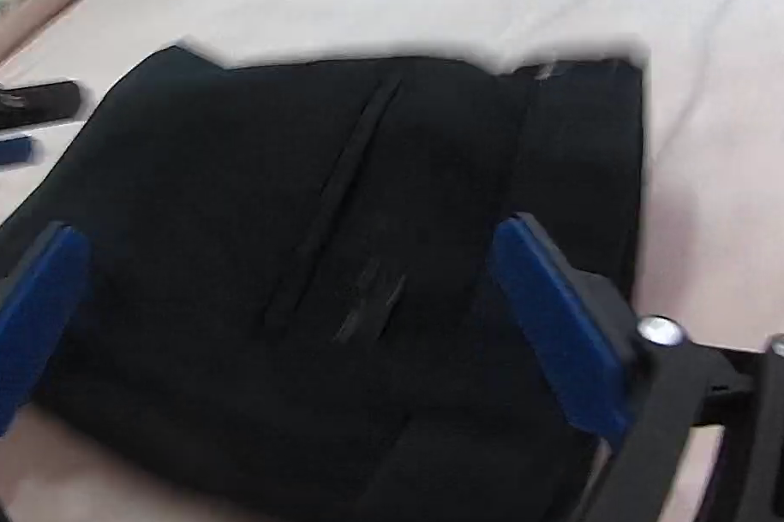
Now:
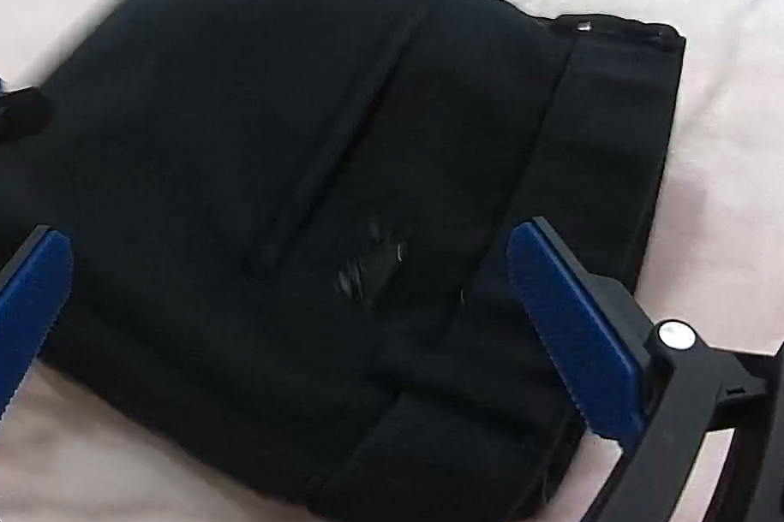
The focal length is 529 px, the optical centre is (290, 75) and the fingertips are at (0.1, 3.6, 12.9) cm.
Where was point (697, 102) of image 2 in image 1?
[674, 117]
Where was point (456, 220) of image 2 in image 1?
[447, 258]
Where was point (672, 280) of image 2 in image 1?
[667, 290]
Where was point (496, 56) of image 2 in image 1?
[471, 104]
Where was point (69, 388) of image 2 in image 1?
[103, 462]
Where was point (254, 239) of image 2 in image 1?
[260, 300]
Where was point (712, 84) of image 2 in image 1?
[689, 97]
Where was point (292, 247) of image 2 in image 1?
[297, 304]
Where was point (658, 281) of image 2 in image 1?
[653, 292]
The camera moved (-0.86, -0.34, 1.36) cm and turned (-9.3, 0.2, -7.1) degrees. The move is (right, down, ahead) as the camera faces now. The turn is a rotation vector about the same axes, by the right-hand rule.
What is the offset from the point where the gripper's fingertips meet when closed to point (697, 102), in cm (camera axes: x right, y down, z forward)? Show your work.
In image 1: (674, 117)
Lens distortion: too large to triangulate
Depth ≈ 19.7 cm
Right of the camera ≈ 19.4 cm
Down from the camera ≈ 1.3 cm
From the fingertips = (right, down, depth) - fingertips = (19.4, 1.3, 19.7) - (0.1, 3.6, 12.9) = (19.3, -2.3, 6.8) cm
Would closing now pinch that exact spot? no
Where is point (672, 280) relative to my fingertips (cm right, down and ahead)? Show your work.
In image 1: (667, 290)
Lens distortion: too large to triangulate
Depth ≈ 14.2 cm
Right of the camera ≈ 13.7 cm
Down from the camera ≈ 7.3 cm
From the fingertips = (right, down, depth) - fingertips = (13.7, 7.3, 14.2) - (0.1, 3.6, 12.9) = (13.6, 3.7, 1.3) cm
Would closing now pinch that exact spot? no
